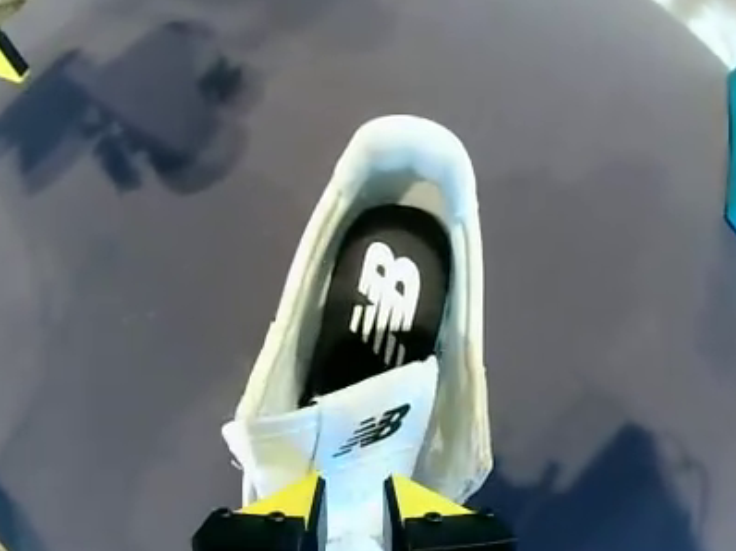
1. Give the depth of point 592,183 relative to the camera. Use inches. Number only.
9.9
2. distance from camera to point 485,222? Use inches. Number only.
9.5
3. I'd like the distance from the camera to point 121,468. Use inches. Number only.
7.8
